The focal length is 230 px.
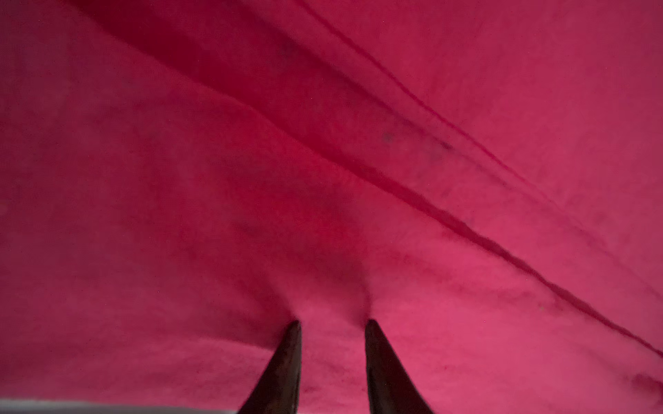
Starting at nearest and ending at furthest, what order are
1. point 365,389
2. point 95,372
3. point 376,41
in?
point 376,41, point 95,372, point 365,389

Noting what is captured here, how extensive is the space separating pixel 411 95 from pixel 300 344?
0.090m

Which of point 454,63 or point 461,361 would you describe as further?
point 461,361

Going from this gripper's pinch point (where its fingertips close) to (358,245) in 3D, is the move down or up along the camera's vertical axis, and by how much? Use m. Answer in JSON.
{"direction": "up", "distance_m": 0.036}

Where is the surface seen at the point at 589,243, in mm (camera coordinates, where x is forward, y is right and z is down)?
(103, 115, 17)

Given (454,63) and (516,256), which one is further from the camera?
(516,256)

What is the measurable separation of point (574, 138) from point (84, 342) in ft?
0.603

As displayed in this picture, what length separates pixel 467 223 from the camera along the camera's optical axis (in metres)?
0.089

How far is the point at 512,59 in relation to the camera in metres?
0.068

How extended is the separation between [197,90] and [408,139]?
2.42 inches

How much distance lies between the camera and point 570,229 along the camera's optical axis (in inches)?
3.88

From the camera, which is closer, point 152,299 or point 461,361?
point 152,299

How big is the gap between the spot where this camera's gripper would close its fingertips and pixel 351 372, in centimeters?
3.2

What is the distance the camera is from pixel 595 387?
0.506 feet

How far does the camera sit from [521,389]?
0.142 m

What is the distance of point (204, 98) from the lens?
0.201 ft

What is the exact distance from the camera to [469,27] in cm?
6.3

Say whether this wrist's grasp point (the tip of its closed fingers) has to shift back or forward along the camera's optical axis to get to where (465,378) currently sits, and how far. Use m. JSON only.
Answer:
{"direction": "forward", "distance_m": 0.034}

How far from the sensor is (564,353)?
5.16 inches

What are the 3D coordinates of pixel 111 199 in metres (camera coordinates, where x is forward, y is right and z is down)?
(0.066, -0.063, -0.001)

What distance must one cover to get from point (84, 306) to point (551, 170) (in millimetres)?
168

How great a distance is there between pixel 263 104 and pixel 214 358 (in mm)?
94

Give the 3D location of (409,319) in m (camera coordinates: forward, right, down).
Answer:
(0.103, 0.034, 0.048)

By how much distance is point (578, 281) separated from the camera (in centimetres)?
11.3

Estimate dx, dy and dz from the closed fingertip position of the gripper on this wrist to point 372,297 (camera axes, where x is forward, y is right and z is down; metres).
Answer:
(0.001, 0.017, -0.015)

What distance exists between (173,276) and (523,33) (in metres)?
0.128

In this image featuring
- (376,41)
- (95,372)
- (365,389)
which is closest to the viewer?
(376,41)
